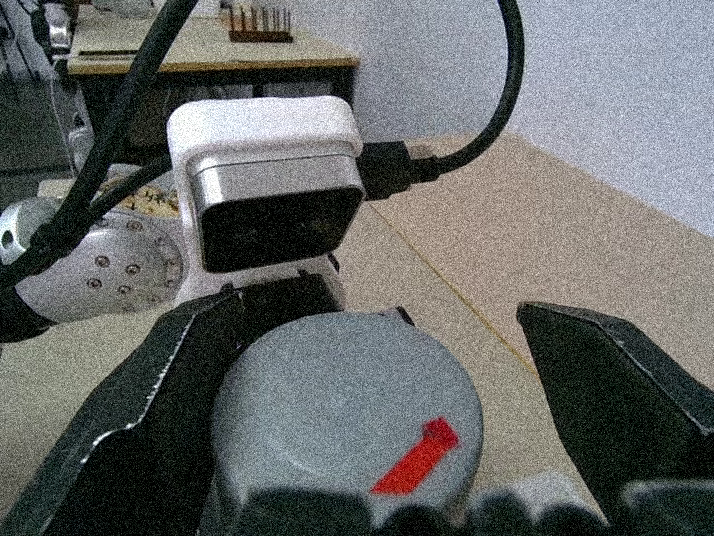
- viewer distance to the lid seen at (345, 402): 7.7 cm.
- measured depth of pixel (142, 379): 6.1 cm.
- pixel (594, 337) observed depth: 7.4 cm.
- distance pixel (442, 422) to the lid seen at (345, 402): 1.7 cm.
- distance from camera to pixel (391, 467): 6.9 cm.
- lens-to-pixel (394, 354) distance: 8.7 cm.
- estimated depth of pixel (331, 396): 7.8 cm.
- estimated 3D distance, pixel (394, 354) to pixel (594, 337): 3.5 cm.
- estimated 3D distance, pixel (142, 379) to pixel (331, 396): 3.2 cm.
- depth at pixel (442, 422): 7.5 cm.
